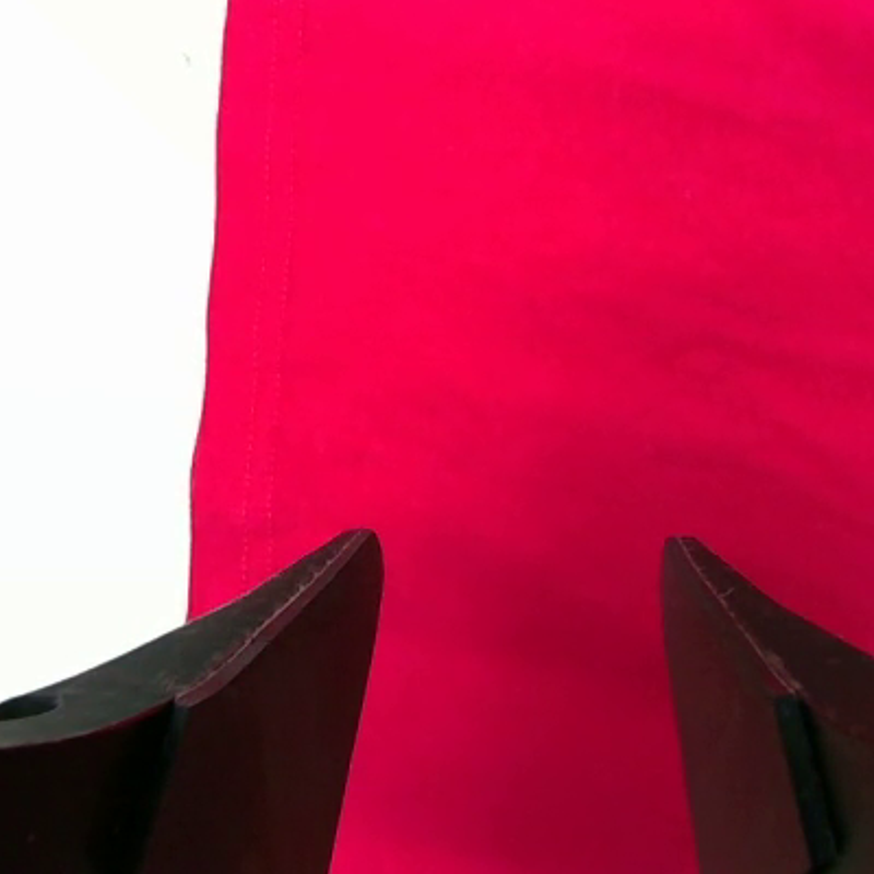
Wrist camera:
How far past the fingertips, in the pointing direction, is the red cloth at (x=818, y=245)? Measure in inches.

3.5 inches

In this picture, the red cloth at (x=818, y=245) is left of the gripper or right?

right

